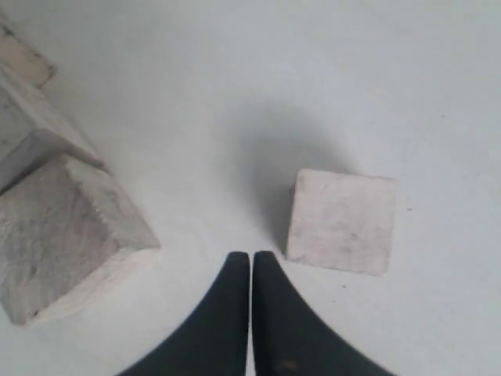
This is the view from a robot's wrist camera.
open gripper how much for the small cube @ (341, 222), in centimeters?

3.8

